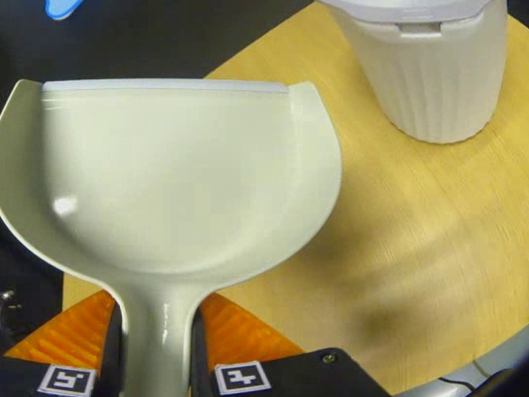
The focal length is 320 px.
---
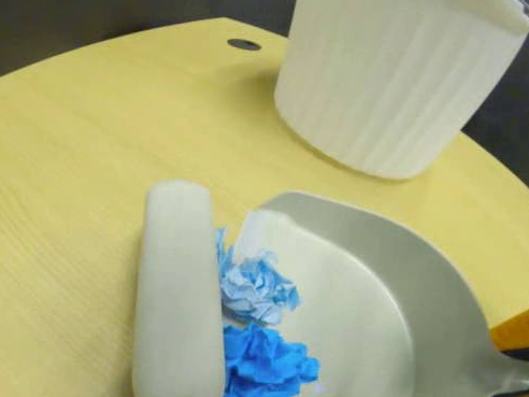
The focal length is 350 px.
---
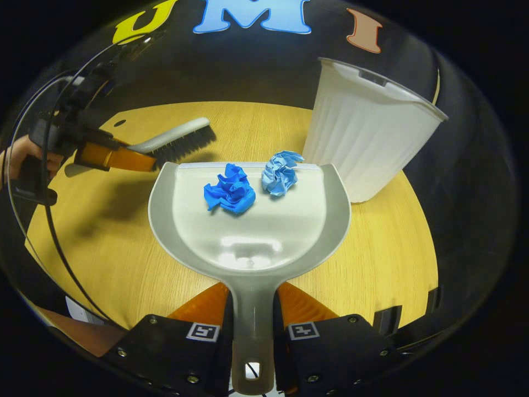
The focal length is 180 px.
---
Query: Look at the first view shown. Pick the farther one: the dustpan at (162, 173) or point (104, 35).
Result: Point (104, 35)
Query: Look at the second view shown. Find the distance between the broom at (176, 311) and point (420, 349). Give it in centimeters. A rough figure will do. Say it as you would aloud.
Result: Twenty centimetres
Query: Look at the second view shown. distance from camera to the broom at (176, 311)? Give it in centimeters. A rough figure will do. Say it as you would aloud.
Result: Thirteen centimetres
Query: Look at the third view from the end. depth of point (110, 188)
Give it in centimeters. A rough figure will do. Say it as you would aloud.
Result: Sixteen centimetres
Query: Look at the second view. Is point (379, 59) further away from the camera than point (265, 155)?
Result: No
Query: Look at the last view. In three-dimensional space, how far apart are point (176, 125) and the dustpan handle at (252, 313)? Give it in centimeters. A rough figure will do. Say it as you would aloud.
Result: Forty-three centimetres
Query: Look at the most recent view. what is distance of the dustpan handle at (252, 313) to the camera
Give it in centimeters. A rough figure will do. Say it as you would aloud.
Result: Nine centimetres
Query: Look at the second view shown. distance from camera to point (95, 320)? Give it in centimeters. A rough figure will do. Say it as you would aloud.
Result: Seventeen centimetres
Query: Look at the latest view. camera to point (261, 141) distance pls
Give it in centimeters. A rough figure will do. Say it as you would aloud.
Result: Thirty-two centimetres
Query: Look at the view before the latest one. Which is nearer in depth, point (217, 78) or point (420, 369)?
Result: Point (420, 369)
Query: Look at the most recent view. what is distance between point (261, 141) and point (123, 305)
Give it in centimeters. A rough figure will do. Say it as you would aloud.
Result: Thirty-eight centimetres
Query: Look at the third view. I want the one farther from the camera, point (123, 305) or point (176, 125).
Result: Point (176, 125)
